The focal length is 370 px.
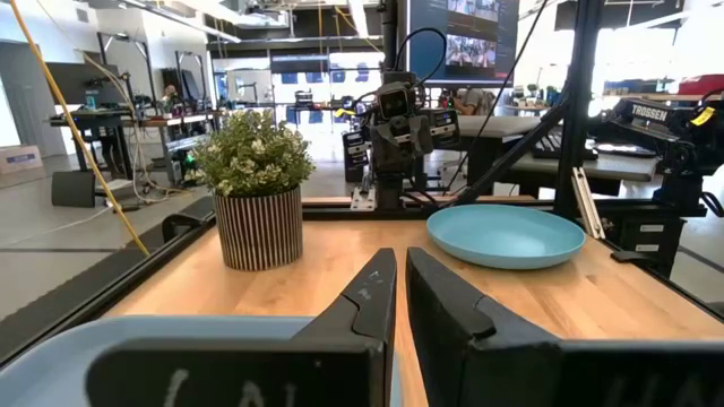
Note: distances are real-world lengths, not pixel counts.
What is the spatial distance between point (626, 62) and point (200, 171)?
5936 millimetres

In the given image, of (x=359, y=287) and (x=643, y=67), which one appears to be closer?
(x=359, y=287)

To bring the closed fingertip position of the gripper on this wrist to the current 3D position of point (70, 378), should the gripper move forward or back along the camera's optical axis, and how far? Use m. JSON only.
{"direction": "forward", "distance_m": 0.240}

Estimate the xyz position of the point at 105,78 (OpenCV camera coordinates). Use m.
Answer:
(-2.826, -1.401, 3.947)

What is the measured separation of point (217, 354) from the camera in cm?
3.5

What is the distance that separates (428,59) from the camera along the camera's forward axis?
1.169 metres

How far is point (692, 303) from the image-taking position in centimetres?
44.9

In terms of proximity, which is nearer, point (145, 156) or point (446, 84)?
point (446, 84)

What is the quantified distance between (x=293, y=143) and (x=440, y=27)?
853 mm

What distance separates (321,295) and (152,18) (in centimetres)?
622.0

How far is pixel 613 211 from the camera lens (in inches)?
30.14

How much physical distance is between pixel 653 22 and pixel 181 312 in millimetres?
6145

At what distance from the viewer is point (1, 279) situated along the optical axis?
2.391 m

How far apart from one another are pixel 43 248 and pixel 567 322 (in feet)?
12.292

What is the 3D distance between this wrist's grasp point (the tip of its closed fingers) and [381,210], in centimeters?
68.4

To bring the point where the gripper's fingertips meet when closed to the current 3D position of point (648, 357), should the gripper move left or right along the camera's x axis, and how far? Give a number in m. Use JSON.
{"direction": "right", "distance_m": 0.017}

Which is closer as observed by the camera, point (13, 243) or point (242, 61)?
point (13, 243)

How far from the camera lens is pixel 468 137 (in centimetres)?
105.3

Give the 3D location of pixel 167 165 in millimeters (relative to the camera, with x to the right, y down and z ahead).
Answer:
(-2514, -528, 4645)

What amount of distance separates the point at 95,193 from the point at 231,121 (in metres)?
4.441

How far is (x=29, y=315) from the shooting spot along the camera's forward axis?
1961 millimetres

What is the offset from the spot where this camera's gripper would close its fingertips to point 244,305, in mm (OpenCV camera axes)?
(-165, 108, 360)

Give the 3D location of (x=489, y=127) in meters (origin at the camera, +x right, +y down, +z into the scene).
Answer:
(0.363, -0.234, 1.070)

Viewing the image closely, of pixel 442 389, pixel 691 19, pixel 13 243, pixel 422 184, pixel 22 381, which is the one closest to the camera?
pixel 442 389

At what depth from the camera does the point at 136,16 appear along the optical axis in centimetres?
506.9

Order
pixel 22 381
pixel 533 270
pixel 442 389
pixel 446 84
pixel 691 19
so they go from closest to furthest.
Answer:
pixel 442 389, pixel 22 381, pixel 533 270, pixel 446 84, pixel 691 19

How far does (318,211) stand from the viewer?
0.795 metres
